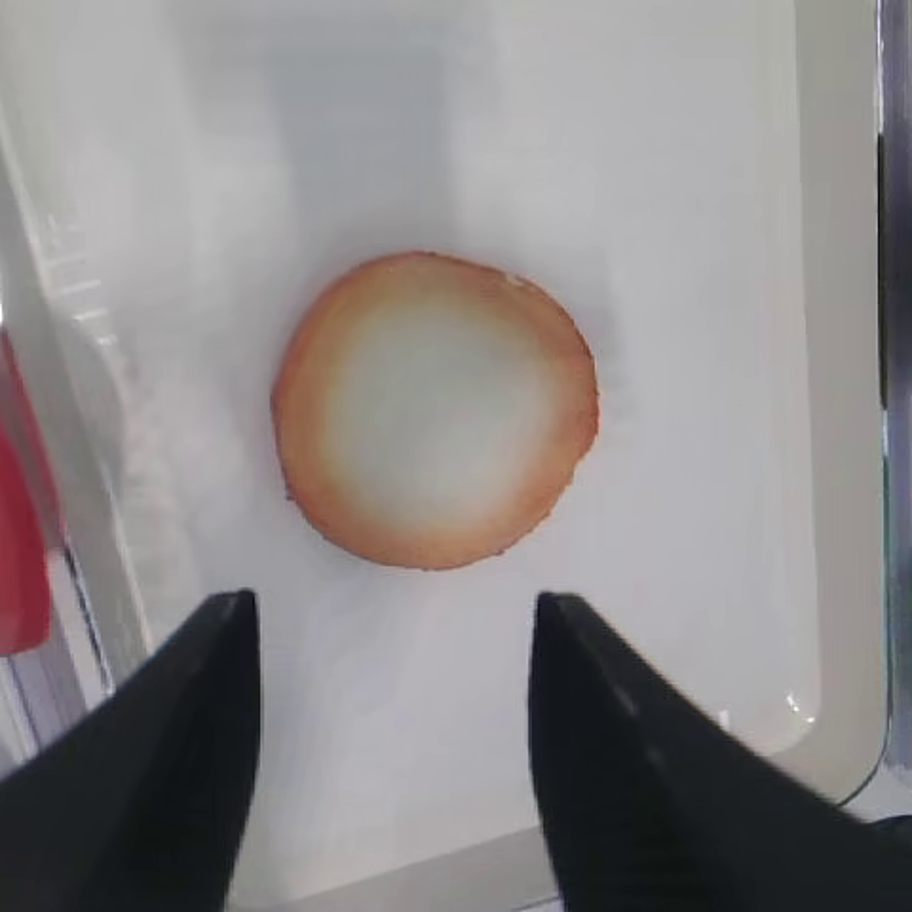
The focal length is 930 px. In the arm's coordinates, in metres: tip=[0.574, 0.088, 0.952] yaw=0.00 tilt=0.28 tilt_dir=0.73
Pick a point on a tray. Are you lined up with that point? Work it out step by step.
Tray: at (770, 629)
Where the gripper would land: (281, 416)
Gap right in the image ~ 0.174 m
Gap up in the image ~ -0.089 m
Image right, in the arm's axes = (cos(yaw), sin(yaw)) = (cos(0.00), sin(0.00)) = (1.000, 0.000)
Image up, in the arm's axes = (-sin(yaw), cos(yaw)) = (0.000, 1.000)
Move = gap right * image right + gap up * image up = 0.174 * (1.000, 0.000) + (-0.089) * (0.000, 1.000) = (0.174, -0.089) m
New position = tip + move = (0.574, 0.088) + (0.174, -0.089) = (0.748, -0.001) m
Distance to move = sqrt(0.174**2 + (-0.089)**2) = 0.195 m
Lined up (within 0.02 m)? 0.195 >= 0.02, so no
